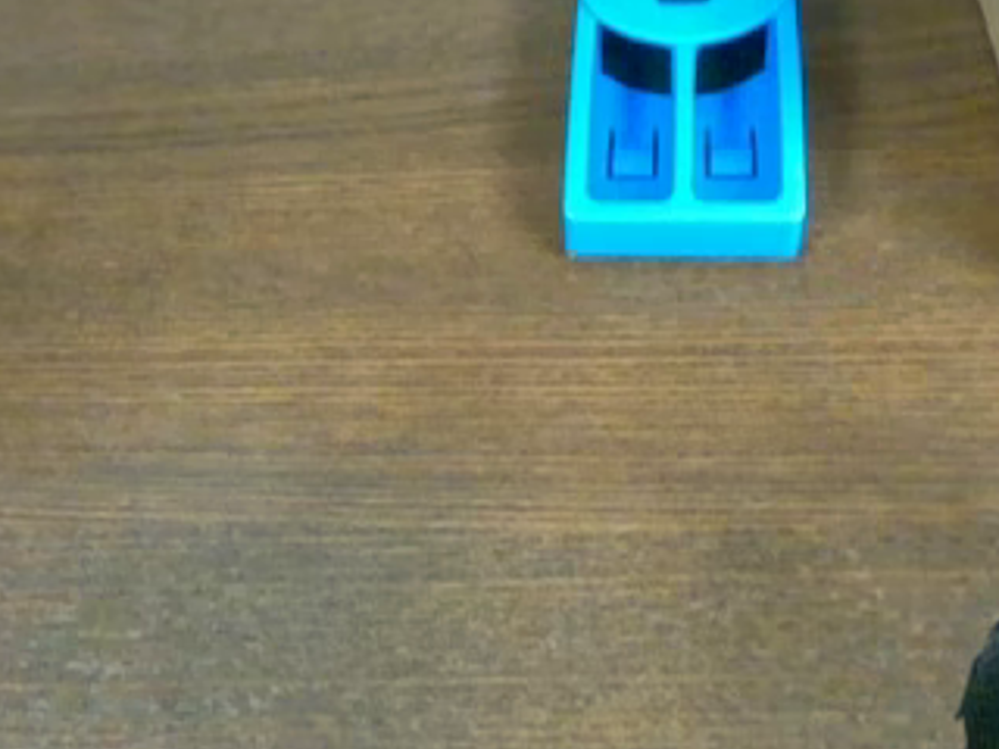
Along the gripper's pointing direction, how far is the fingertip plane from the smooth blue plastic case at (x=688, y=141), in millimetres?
Moving straight along its axis, the tool tip reaches the level of the smooth blue plastic case at (x=688, y=141) after 149 millimetres.
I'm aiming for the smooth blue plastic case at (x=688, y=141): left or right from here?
With the gripper as reference, the smooth blue plastic case at (x=688, y=141) sits to the right.
